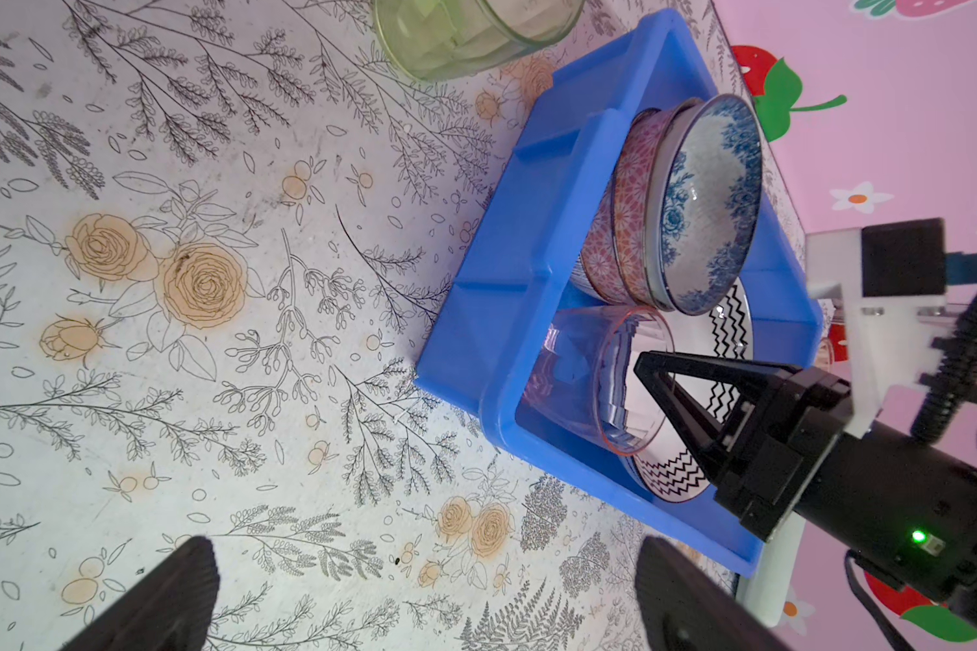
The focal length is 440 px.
How much reach is still needed along the approach axis to get level with the blue-floral bowl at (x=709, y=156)? Reply in plain English.
Answer: Around 0.234 m forward.
Does the blue-floral bowl lie left or right of the jaws? Reply in plain English.
Answer: Right, I think.
Please tell me how far I should go up or down in the gripper frame to center on the blue-floral bowl. Reply in plain English.
Answer: Looks like 0.046 m up.
